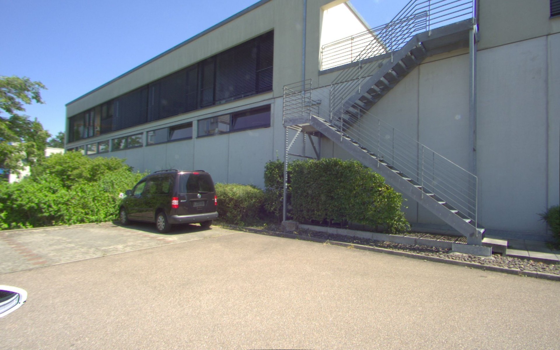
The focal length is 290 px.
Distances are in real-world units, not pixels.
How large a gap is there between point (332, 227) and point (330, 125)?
9.84ft

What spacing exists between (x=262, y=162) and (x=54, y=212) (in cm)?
759

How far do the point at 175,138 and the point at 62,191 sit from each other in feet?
38.5

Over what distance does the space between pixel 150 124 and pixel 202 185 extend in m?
11.8

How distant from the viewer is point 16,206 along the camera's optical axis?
8.62 metres

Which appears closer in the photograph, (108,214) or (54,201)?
(54,201)

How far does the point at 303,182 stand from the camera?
8.39 meters

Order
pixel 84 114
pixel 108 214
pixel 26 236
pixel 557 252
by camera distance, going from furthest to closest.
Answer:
pixel 84 114, pixel 108 214, pixel 26 236, pixel 557 252

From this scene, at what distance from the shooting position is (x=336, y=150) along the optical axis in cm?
1037

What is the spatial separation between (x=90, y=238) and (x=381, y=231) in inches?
306

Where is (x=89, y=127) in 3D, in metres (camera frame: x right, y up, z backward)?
(-17.94, 4.75, -26.92)

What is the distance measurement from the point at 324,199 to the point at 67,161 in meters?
20.9

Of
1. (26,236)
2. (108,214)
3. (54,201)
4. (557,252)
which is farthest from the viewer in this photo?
(108,214)

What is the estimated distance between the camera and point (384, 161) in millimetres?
8050

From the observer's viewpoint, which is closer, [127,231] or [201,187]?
[127,231]

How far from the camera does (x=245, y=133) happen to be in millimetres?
13397

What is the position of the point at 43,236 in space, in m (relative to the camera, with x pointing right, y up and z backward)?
(-6.39, -1.47, -7.74)

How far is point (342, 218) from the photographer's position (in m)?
7.81

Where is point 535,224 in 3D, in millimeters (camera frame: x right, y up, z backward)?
(6190, -1034, -6941)

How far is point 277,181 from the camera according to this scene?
30.3ft

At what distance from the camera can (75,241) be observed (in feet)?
23.5

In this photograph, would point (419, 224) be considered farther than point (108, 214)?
No

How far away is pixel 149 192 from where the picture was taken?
30.2 ft
